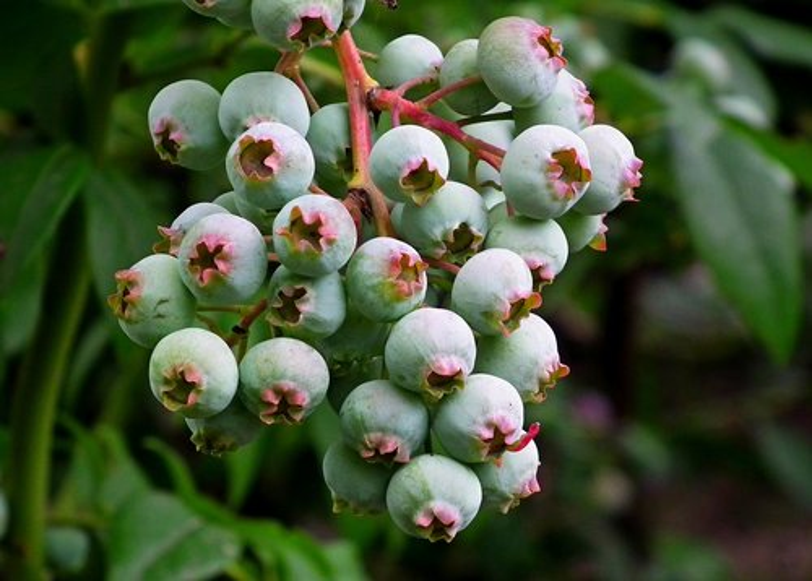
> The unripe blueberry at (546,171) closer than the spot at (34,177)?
yes
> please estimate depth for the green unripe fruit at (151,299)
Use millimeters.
about 235 millimeters
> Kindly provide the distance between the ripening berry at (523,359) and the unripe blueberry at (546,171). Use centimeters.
about 2.3 centimeters
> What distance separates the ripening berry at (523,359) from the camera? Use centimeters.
about 23.8 centimeters
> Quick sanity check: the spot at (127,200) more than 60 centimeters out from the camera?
no
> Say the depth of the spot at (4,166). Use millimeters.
about 345 millimeters
